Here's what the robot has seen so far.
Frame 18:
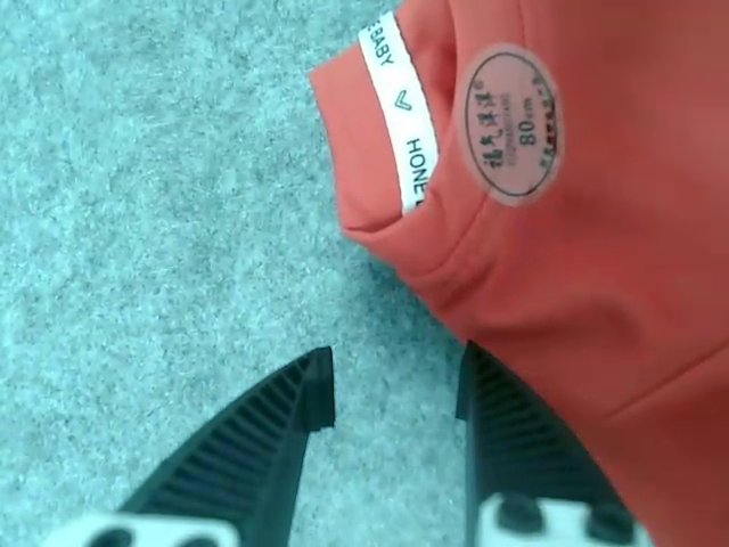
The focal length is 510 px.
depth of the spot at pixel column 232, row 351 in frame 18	16.3 cm.
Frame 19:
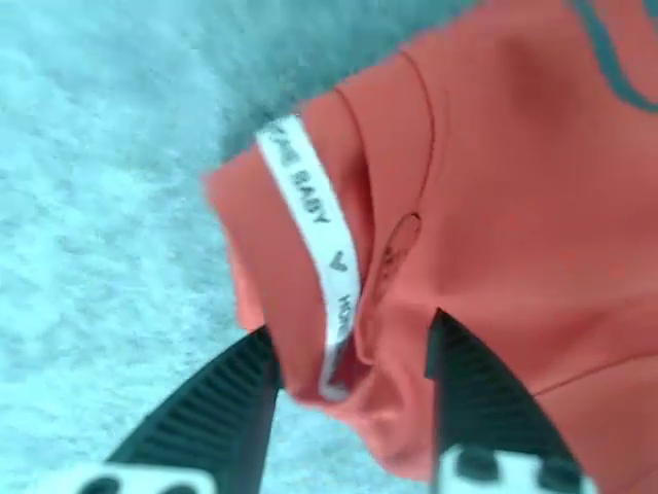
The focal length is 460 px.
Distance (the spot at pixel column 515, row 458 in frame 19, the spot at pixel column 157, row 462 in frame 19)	6.0 cm.
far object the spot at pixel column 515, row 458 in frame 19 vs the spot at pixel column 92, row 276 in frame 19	The spot at pixel column 92, row 276 in frame 19.
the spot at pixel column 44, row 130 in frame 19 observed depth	12.6 cm.
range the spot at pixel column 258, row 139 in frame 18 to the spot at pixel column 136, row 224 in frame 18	5.1 cm.
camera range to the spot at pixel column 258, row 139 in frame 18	16.4 cm.
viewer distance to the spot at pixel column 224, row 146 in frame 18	16.7 cm.
